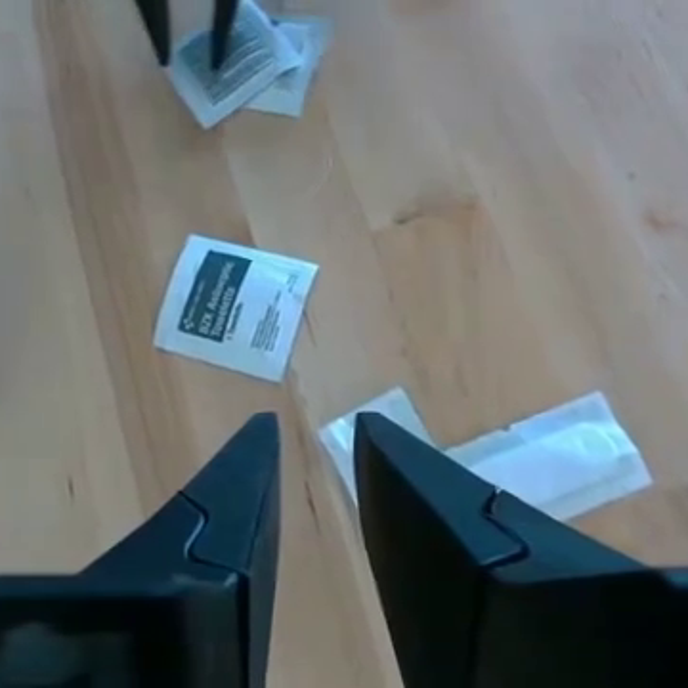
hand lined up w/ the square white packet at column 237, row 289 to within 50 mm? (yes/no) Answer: yes
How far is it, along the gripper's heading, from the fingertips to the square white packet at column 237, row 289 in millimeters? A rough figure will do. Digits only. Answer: 148
